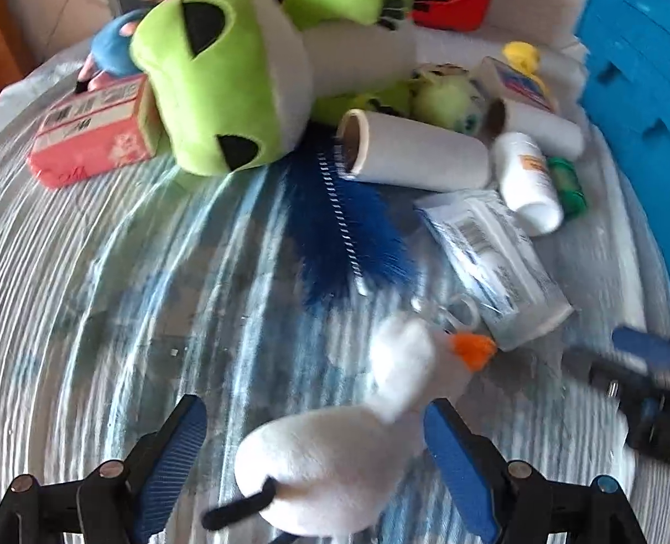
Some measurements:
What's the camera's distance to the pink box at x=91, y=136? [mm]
199mm.

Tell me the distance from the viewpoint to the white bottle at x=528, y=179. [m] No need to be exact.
0.20m.

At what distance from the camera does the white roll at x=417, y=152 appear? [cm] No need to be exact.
19cm.

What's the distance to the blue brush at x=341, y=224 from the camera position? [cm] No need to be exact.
21cm.

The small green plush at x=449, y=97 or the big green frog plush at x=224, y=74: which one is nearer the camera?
The big green frog plush.

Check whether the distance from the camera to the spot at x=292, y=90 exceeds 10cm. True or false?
True.

